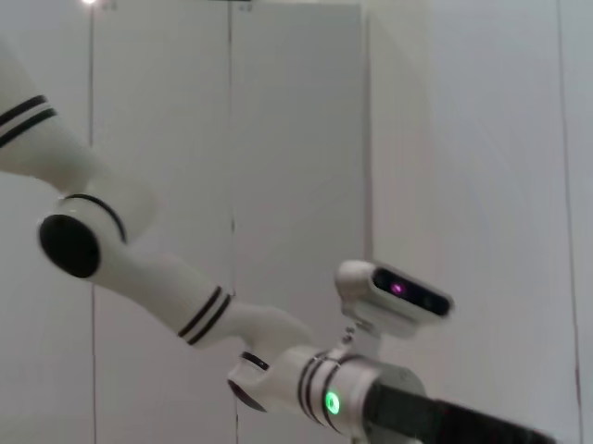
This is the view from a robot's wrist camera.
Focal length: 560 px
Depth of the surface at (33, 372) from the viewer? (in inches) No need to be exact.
55 inches
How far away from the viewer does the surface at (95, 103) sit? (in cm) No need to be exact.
142 centimetres
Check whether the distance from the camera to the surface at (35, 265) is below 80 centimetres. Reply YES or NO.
NO
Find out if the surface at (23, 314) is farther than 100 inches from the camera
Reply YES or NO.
NO
